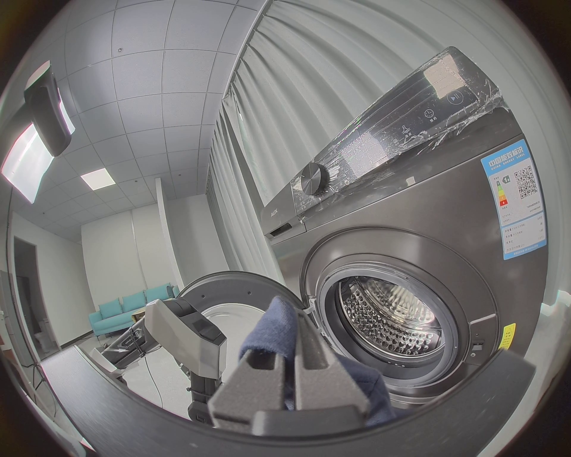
Q: Which is nearer to us in this shot, the point at [213, 252] or the point at [221, 130]? Tell me briefly.
A: The point at [221, 130], I think.
Q: Tell me the distance between the point at [221, 130] and the point at [213, 252]. Tell me briefly.
A: approx 9.2 ft
Q: In this picture, how far from the camera is the point at [306, 276]? Tell me briefly.
A: Estimated at 1.3 ft.
Q: Which is closer: the point at [173, 103], the point at [294, 274]? Tell me briefly.
A: The point at [294, 274] is in front.
Q: Find the distance between the point at [146, 238] and the camera. Tell me briefly.
A: I'd say 9.4 ft.
Q: Report the depth value at the point at [313, 194]. Tell me briefly.
A: Depth: 0.9 ft.
